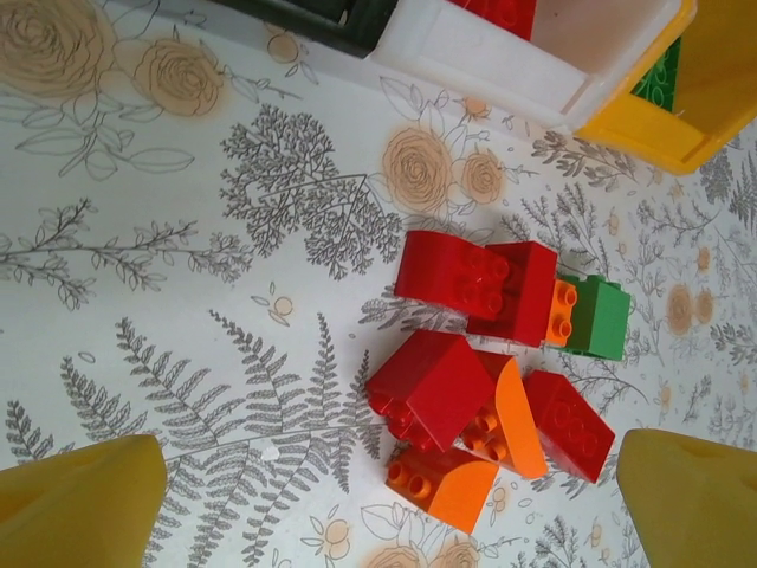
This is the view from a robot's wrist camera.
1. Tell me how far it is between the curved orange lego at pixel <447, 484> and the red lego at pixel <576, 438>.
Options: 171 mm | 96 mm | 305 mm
96 mm
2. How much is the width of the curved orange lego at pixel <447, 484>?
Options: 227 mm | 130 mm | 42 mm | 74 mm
42 mm
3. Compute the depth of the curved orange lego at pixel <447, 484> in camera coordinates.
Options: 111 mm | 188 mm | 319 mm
188 mm
